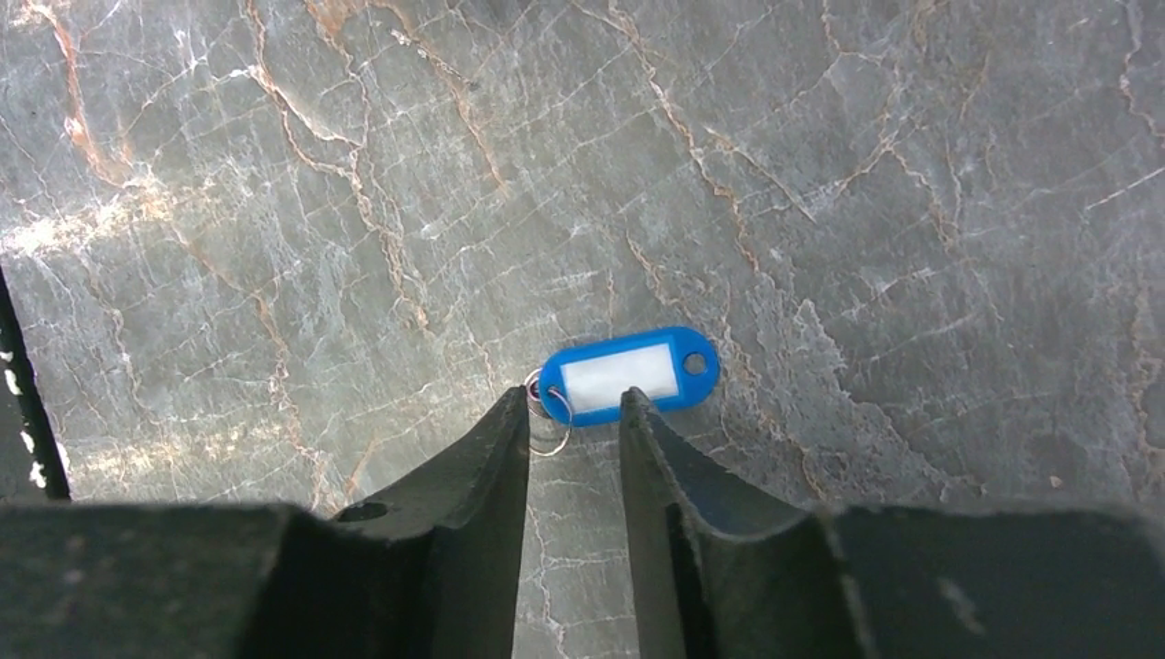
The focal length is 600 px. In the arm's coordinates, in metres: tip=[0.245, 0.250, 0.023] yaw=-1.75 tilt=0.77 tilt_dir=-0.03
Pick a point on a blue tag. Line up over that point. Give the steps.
Blue tag: pixel (661, 360)
Spot straight below the gripper: (580, 387)
Offset right in the image ≈ 0.022 m
Offset up in the image ≈ 0.008 m
Image right, in the arm's axes = (cos(yaw), sin(yaw)) = (cos(-1.75), sin(-1.75)) = (-0.178, -0.984)
Image up, in the arm's axes = (-sin(yaw), cos(yaw)) = (0.984, -0.178)
Move = offset right * image right + offset up * image up = 0.022 * (-0.178, -0.984) + 0.008 * (0.984, -0.178) = (0.004, -0.023) m
New position = tip + move = (0.245, 0.250) + (0.004, -0.023) = (0.249, 0.227) m
Length of the move = sqrt(0.004^2 + (-0.023)^2) = 0.023 m
Lined up before the move (within 0.02 m)? 0.023 >= 0.02, so no
